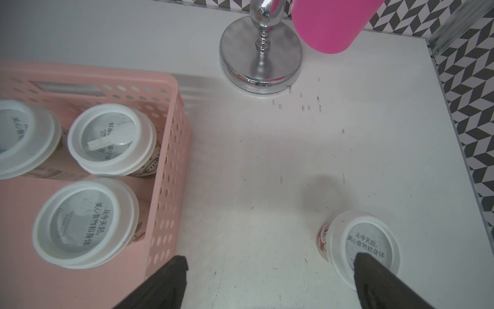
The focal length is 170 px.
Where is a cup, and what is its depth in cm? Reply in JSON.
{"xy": [363, 241], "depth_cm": 18.0}
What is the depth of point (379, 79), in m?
0.344
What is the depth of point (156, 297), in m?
0.069
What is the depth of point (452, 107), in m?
0.404
